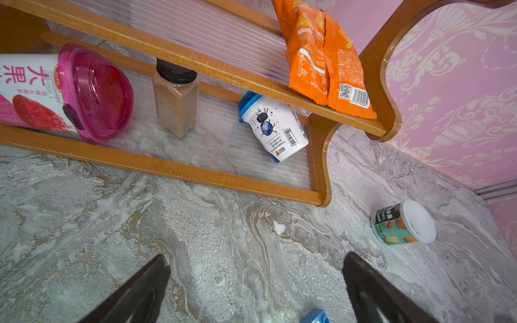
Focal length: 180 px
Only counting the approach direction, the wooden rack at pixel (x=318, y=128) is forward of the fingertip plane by 11.2 in.
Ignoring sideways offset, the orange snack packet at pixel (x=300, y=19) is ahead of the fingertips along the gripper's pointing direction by 6.6 in.
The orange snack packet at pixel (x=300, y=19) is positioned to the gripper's right.
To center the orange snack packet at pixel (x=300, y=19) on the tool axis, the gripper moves 1.8 in right and 4.9 in up.
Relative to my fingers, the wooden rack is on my right.
